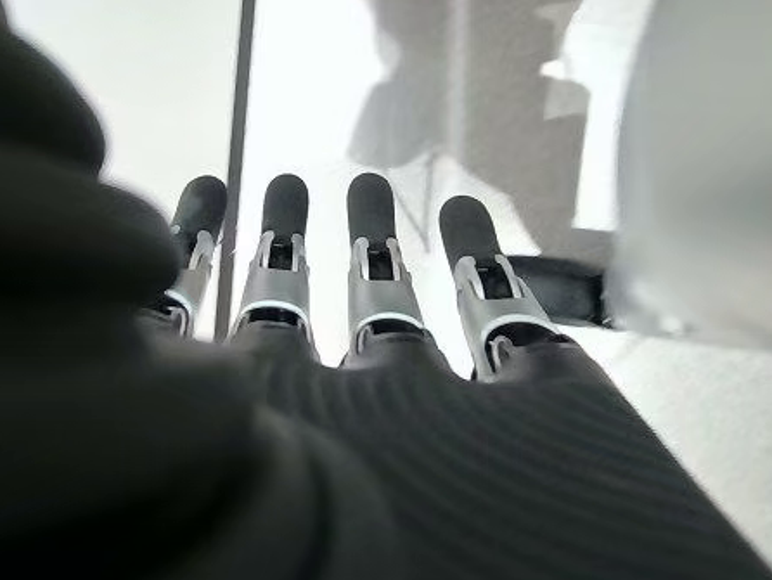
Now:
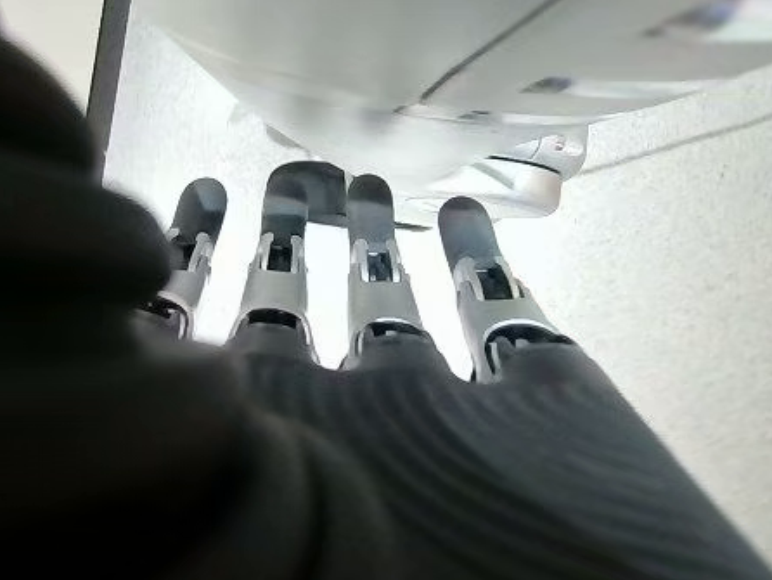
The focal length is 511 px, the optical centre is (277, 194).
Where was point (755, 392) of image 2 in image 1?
out of view
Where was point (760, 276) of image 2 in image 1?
out of view
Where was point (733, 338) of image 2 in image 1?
out of view
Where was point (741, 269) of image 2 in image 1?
out of view
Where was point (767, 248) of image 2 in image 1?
out of view
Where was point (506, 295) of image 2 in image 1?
on the gripper
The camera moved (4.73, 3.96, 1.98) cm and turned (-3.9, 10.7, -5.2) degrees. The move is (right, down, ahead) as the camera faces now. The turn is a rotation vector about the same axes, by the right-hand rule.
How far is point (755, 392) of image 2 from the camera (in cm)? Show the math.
In image 1: out of view, so can't triangulate
Depth ≈ 47.4 cm
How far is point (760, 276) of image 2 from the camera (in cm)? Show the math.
In image 1: out of view, so can't triangulate
Depth ≈ 47.6 cm
